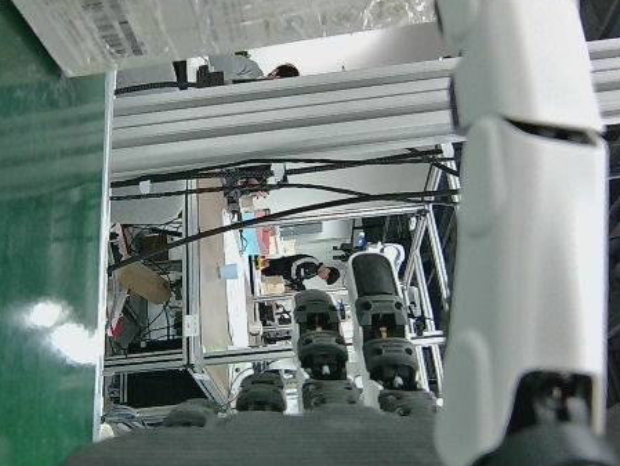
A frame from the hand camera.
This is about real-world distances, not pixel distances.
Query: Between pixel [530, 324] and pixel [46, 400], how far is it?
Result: 0.19 metres
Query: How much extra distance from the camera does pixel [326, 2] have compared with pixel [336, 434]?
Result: 0.14 metres
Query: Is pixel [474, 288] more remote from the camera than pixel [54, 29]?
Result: nope
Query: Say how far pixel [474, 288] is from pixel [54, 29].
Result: 0.20 metres
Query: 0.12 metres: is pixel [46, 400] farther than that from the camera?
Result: yep
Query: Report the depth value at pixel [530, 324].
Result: 0.07 metres
